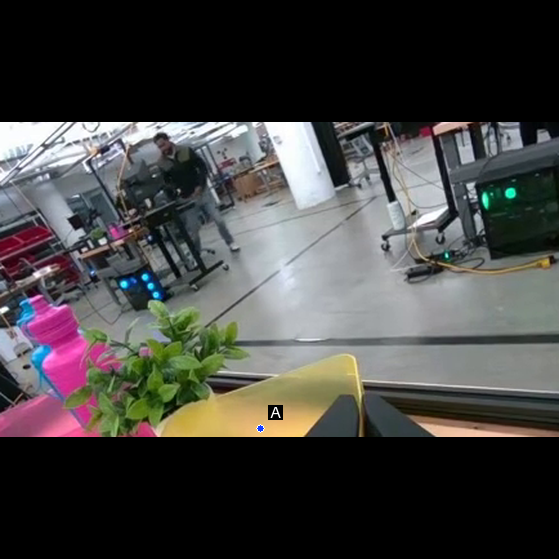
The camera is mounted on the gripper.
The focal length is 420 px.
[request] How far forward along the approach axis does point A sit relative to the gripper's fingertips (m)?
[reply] Approximately 0.236 m.
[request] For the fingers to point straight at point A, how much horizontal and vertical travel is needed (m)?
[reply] 0.064 m to the left / 0.156 m down.
